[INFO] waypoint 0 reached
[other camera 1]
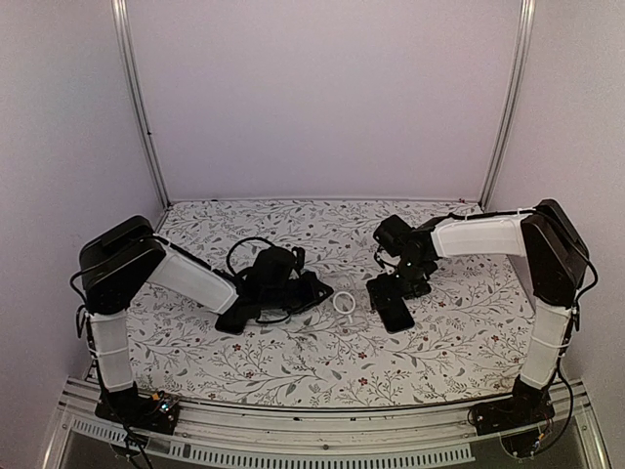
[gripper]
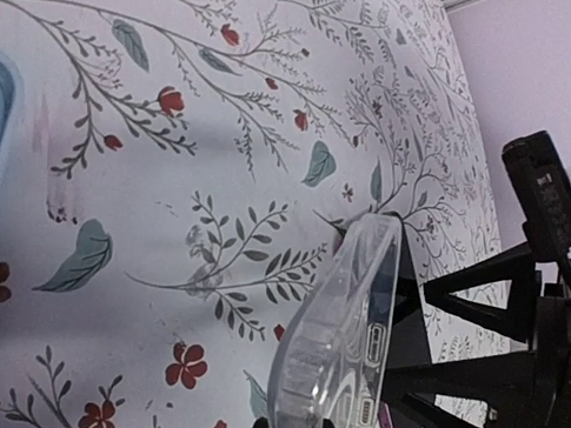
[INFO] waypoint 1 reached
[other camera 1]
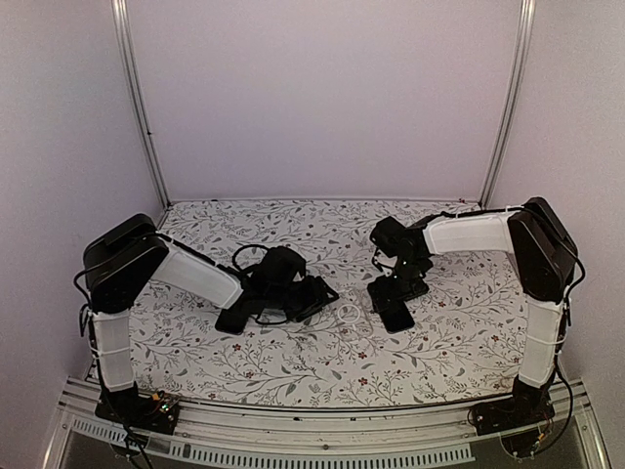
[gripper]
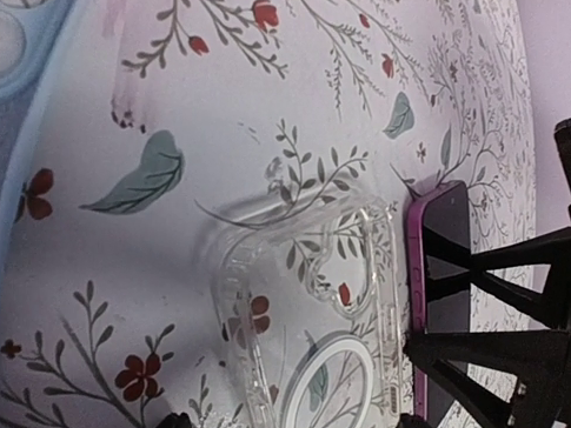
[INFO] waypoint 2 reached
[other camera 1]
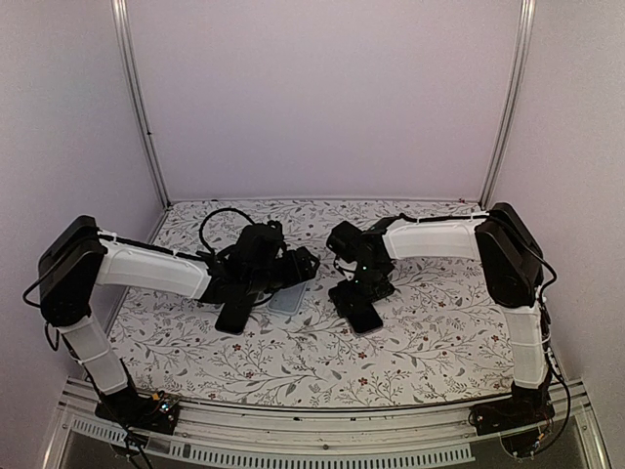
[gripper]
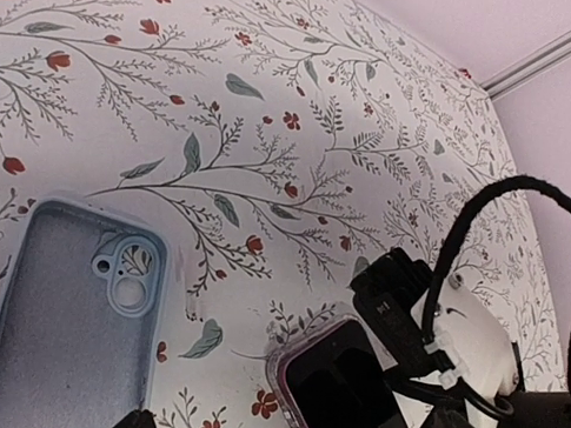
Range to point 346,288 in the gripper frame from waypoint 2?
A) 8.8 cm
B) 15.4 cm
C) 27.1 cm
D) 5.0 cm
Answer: C
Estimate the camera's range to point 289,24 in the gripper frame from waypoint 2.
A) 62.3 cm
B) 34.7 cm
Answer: B
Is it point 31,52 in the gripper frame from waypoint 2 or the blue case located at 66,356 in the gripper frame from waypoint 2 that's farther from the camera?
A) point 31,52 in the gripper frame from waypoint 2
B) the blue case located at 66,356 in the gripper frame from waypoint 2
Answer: A
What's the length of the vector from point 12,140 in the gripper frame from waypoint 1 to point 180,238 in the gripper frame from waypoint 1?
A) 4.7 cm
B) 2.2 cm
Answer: A
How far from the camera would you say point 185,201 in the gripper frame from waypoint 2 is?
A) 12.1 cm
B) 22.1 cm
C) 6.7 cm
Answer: B
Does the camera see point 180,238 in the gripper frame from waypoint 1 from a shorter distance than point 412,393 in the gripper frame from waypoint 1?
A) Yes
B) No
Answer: A
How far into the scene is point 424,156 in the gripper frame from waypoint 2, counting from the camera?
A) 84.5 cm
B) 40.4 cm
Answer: B
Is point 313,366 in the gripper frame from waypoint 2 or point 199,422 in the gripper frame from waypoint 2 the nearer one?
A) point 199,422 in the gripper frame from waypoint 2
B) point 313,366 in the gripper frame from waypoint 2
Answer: A
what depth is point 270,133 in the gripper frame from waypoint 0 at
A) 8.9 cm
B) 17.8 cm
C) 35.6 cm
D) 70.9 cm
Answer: B
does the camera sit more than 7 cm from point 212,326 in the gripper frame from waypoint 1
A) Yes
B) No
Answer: A
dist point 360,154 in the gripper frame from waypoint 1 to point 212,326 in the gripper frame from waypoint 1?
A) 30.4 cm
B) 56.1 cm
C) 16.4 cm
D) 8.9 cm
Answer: D
